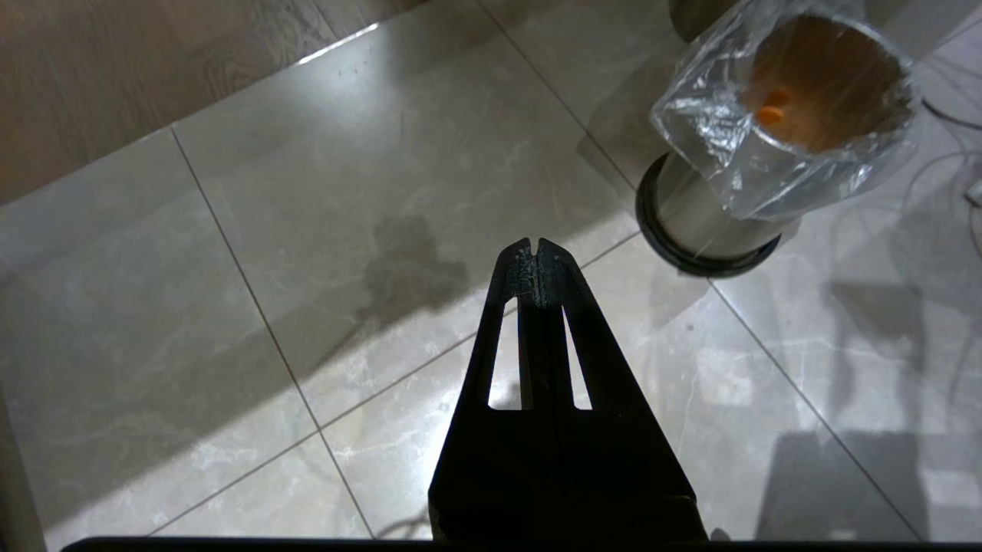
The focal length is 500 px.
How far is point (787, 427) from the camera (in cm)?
70.4
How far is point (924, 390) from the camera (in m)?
0.717
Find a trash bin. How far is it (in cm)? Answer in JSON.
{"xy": [782, 113], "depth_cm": 67.3}
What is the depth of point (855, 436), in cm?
69.8
